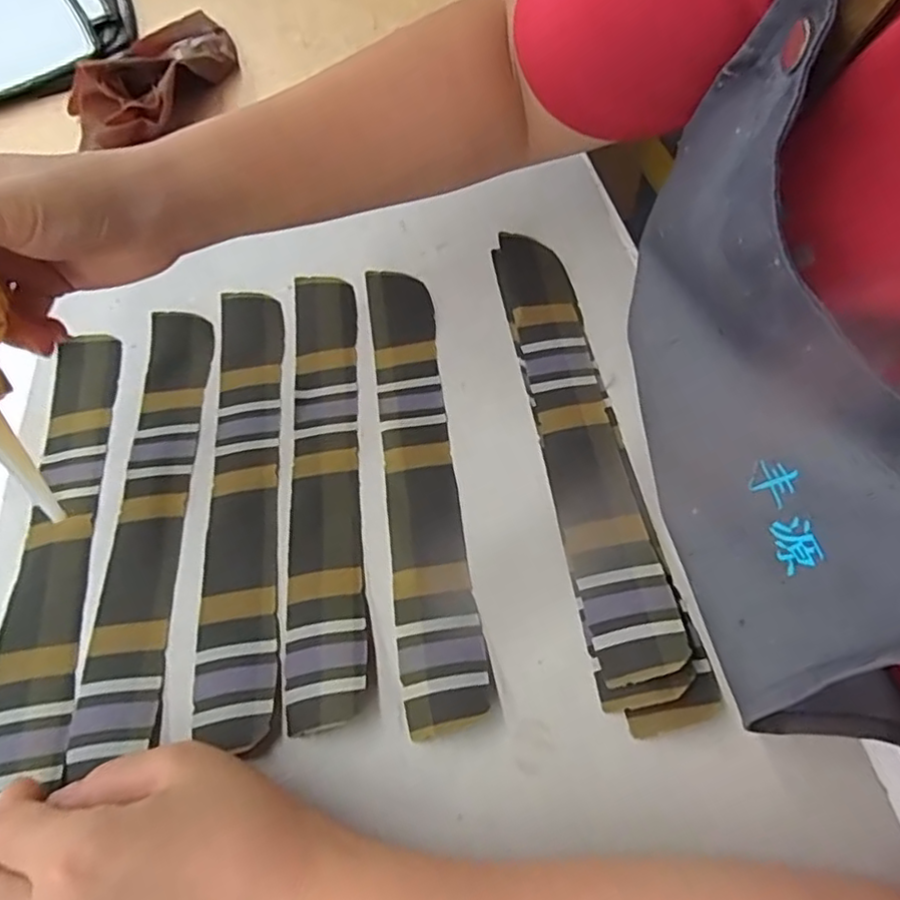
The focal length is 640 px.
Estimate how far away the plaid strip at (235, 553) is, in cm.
32.9
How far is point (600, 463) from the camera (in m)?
0.317
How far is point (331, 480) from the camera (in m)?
0.325
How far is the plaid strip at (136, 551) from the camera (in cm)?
32.7
